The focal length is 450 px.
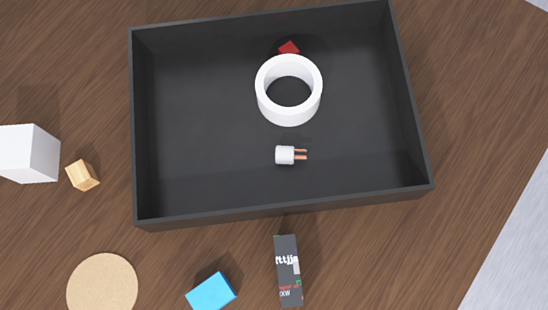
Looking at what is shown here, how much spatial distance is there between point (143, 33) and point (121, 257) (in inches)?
13.22

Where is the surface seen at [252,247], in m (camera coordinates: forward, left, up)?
(0.646, 0.030, -0.134)

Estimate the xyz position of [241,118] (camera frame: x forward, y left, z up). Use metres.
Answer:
(0.702, 0.051, 0.057)

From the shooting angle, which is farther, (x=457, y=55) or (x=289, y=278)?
(x=457, y=55)

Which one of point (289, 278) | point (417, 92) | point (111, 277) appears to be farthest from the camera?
point (417, 92)

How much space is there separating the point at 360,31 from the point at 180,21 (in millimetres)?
291

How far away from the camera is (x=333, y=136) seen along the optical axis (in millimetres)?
689

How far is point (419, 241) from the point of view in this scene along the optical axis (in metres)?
0.642

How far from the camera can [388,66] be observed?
0.712 m

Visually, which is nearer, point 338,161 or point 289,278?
point 289,278

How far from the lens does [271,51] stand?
0.735m

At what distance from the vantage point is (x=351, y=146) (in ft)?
2.242

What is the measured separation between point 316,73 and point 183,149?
23.5 centimetres

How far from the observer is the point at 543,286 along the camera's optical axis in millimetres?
1251

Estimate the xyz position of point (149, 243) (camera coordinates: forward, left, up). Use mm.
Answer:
(652, 181, -129)

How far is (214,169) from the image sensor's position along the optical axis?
679 mm

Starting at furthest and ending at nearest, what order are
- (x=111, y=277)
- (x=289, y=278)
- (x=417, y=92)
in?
1. (x=417, y=92)
2. (x=111, y=277)
3. (x=289, y=278)

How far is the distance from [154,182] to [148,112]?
0.382 feet

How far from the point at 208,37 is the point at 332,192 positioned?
31.4cm

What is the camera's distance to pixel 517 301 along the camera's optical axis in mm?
1241

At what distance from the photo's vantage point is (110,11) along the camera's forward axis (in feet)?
2.524

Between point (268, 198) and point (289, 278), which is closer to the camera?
point (289, 278)

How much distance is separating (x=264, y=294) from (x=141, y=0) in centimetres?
53.2
